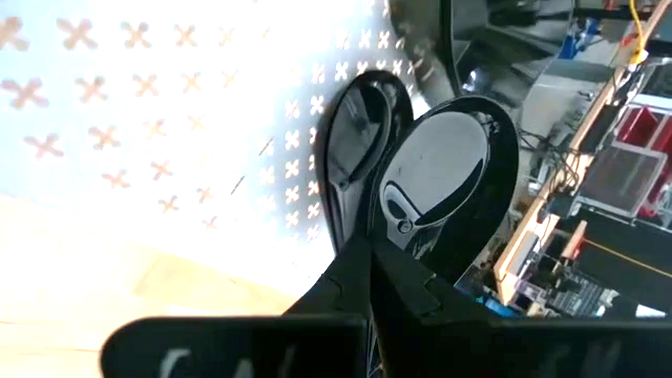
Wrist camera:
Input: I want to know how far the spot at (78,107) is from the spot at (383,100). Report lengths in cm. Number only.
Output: 9.9
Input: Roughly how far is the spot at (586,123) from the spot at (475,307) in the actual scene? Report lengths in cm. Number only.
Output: 203.5
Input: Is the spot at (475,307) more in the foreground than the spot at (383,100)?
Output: yep
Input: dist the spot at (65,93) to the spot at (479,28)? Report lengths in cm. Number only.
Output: 17.7
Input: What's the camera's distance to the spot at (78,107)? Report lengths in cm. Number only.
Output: 7.5
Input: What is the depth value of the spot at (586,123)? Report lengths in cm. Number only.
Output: 166.4
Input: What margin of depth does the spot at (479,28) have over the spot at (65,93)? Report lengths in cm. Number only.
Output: 10.0
